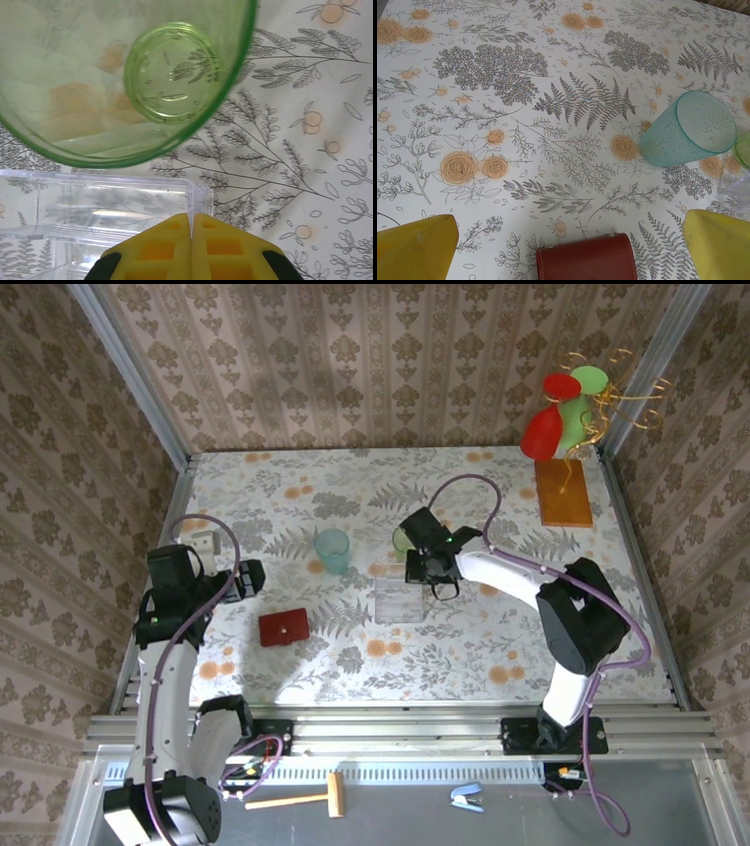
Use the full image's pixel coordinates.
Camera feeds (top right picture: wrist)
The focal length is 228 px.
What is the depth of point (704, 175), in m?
0.338
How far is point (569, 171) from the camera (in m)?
0.292
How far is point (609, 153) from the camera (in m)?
0.316
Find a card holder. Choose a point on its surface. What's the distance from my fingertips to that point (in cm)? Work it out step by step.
Where the fingertips would meet: at (569, 223), depth ≈ 9.4 cm
Card holder: at (587, 256), depth ≈ 23.6 cm
Ahead = object depth − fingertip depth = 23.6 − 9.4 = 14.2 cm
Right of the fingertips ≈ 2.1 cm
Down from the fingertips ≈ 8.7 cm
Total distance = √(ahead² + right² + down²) = √(14.2² + 2.1² + 8.7²) = 16.8 cm
